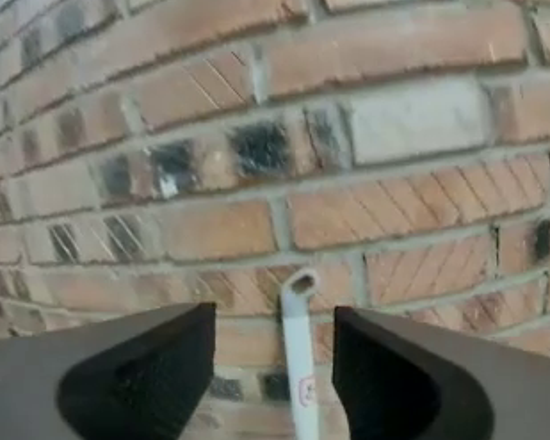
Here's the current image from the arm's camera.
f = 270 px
What depth would a depth sensor at the camera report for the spot at pixel 105,31? (in millimeters) Answer in a sentence. -> The distance from the camera to the spot at pixel 105,31 is 196 mm.
the spot at pixel 470,228 further from lens than the spot at pixel 250,334
Write 1 for yes and 0 for no. -> 0
The spot at pixel 452,180 — depth? (in millimeters) Answer in a sentence. -> Relative to the camera, the spot at pixel 452,180 sits at a depth of 191 mm.
The spot at pixel 485,152 closer than the spot at pixel 116,100? Write 1 for yes and 0 for no. -> 1
How far off is the spot at pixel 381,145 from whoever took this picture? (in millimeters) Answer in a sentence. -> The distance between the lens and the spot at pixel 381,145 is 193 mm.
Quick check: how far is the spot at pixel 116,100 from the spot at pixel 452,180? (in millimeters) Answer in a sentence. -> A straight line from the spot at pixel 116,100 to the spot at pixel 452,180 would be 305 mm long.
